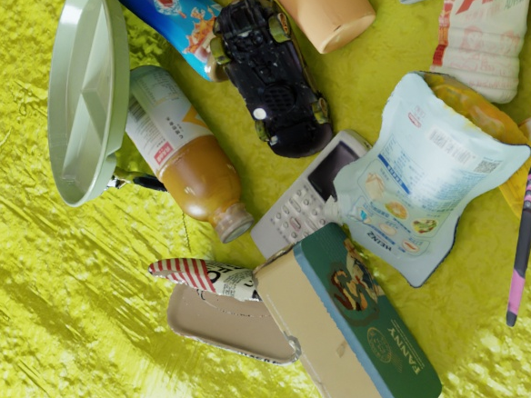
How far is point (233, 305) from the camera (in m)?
0.736
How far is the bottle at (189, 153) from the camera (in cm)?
80.1
